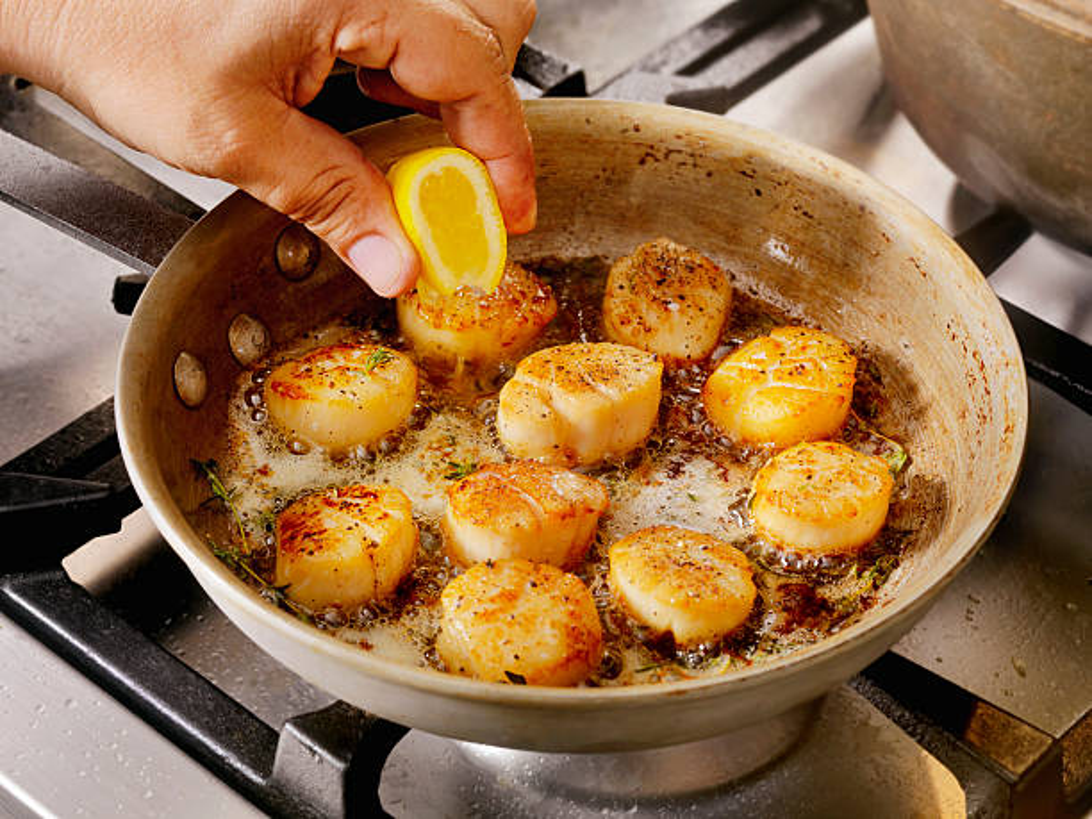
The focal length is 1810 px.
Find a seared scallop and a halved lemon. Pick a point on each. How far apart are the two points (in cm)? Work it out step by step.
Seared scallop: pixel (520, 625), depth ≈ 46.5 cm
Halved lemon: pixel (450, 218), depth ≈ 52.4 cm
Difference across the image ≈ 11.3 cm
Depth difference = 52.4 - 46.5 = 5.9 cm
Total distance = √(difference across the image² + depth difference²) = √(11.3² + 5.9²) = 12.7 cm
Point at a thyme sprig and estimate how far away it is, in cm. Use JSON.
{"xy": [234, 550], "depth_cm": 51.2}
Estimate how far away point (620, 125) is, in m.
0.59
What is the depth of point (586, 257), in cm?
61.9
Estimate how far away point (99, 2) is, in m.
0.48
